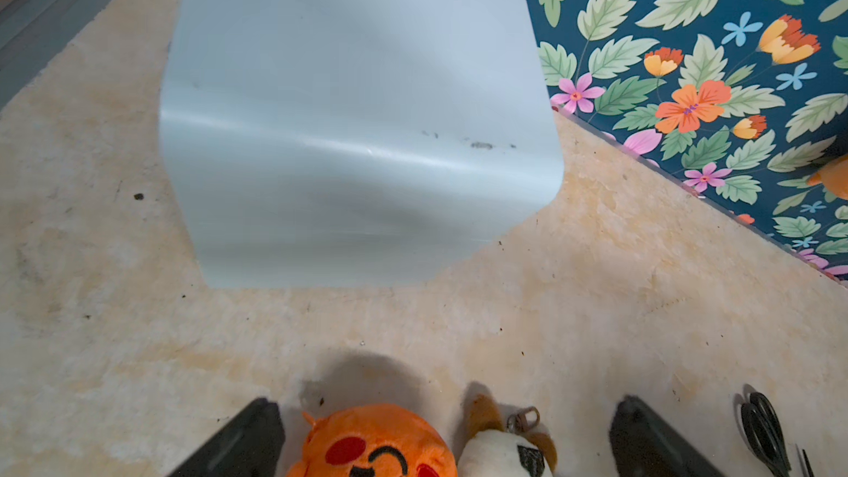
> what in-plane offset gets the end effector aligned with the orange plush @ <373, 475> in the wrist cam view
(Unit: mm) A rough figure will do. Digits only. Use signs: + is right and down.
(-38, 97)
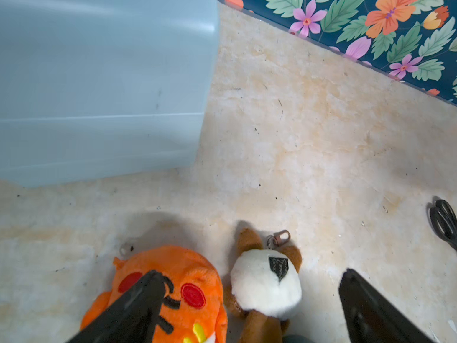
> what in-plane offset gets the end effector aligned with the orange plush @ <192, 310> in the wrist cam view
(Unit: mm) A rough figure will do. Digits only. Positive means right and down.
(-43, 54)
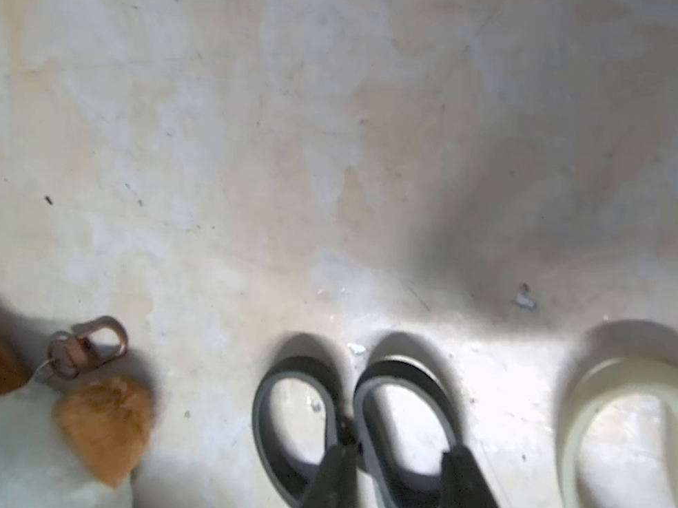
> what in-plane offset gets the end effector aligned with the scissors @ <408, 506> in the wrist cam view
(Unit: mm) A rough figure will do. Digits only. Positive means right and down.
(7, 39)
